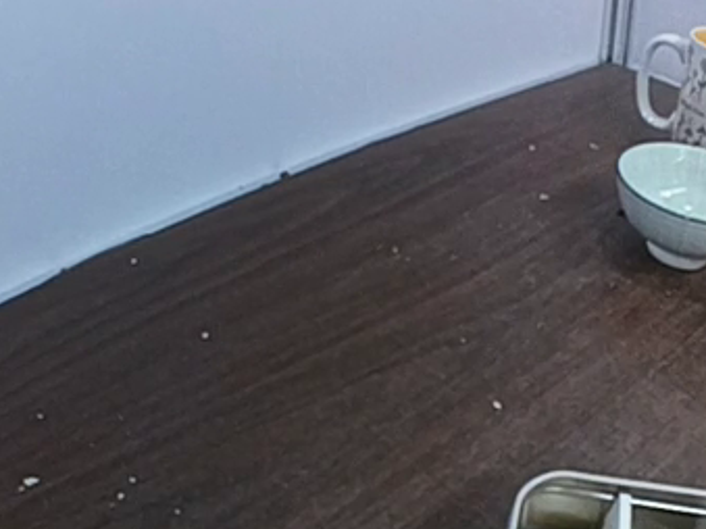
Of the point at (113,267) and the point at (86,492), which sits deeper in the scene? Answer in a sentence.
It's the point at (113,267).
Of the point at (432,480) and the point at (496,205), which sits deeper in the scene? Answer in a sentence.
It's the point at (496,205).
Of the point at (53,363) and the point at (513,482), which sits deeper in the scene? Answer in a sentence.
It's the point at (53,363).
Along the viewing direction, how far away is the point at (419,28)? Tell me briefly.
0.639 m.
How much is the distance from the point at (496,205) to the point at (432,480)? Answer in a sentence.
I'd say 0.262 m.
